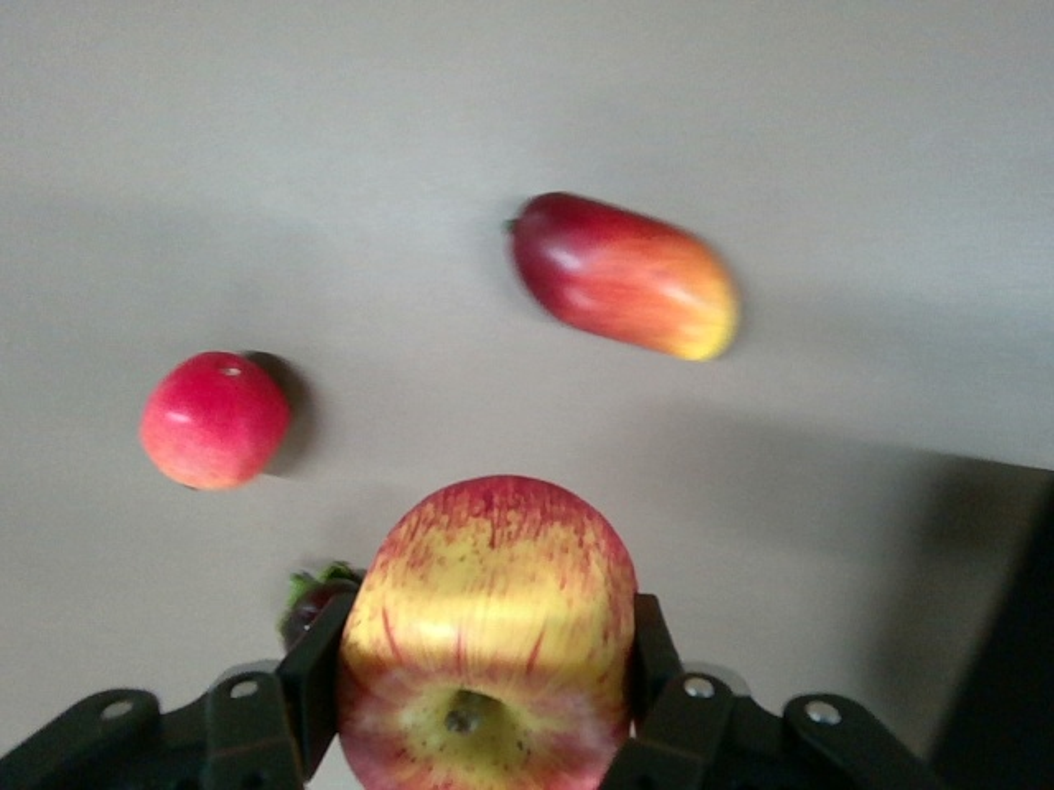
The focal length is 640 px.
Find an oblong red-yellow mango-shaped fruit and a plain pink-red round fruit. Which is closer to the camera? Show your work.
Oblong red-yellow mango-shaped fruit: at (616, 272), depth ≈ 29.9 cm
Plain pink-red round fruit: at (214, 423), depth ≈ 34.5 cm
Comparison: 29.9 < 34.5
Closer: oblong red-yellow mango-shaped fruit
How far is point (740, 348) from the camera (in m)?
0.349
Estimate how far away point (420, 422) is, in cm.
39.0
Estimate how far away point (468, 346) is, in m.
0.375
